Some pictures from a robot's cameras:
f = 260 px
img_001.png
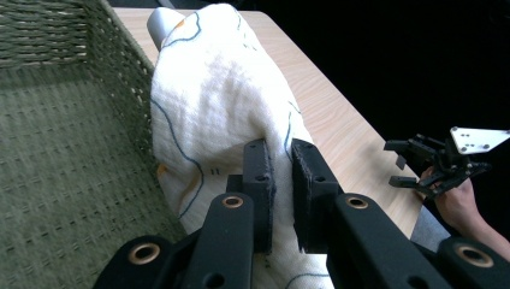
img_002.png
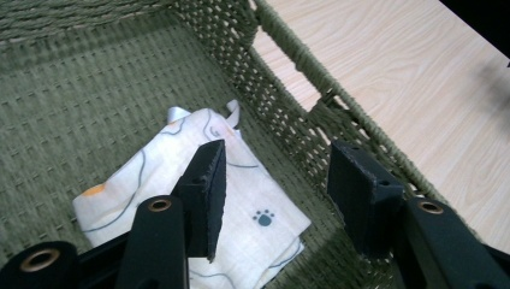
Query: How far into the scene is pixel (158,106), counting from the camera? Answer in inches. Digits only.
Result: 10.4
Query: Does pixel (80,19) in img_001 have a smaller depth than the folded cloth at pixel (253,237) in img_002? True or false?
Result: false
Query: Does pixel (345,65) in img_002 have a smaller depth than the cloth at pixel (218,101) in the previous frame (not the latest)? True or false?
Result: false
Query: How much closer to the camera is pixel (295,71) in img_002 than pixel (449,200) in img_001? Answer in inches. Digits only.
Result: 4.8
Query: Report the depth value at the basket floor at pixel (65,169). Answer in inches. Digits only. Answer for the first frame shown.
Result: 9.8
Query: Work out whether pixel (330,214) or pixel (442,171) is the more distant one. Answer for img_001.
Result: pixel (442,171)
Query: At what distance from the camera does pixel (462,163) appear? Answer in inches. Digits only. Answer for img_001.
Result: 16.4
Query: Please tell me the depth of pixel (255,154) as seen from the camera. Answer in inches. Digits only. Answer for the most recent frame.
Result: 10.4
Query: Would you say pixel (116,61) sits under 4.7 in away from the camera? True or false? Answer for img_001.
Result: false
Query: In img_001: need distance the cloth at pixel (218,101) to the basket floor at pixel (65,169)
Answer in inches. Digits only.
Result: 8.4
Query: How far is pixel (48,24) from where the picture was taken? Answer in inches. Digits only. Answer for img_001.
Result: 10.5
